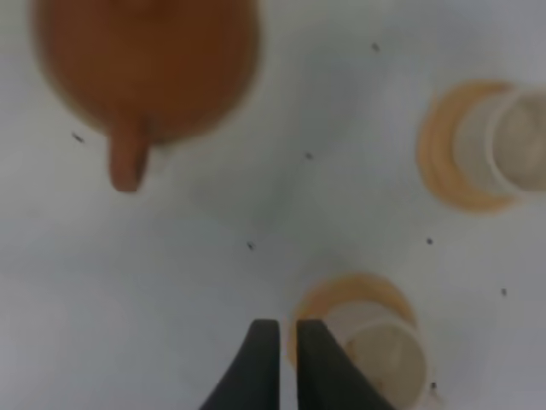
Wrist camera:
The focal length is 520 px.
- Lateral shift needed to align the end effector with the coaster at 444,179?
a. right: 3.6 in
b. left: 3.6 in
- a
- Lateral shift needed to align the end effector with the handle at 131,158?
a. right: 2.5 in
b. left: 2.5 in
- b
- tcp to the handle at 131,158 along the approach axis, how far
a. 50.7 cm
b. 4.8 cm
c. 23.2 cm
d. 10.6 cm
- d
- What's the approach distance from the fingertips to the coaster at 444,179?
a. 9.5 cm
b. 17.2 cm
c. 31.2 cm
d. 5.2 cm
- b
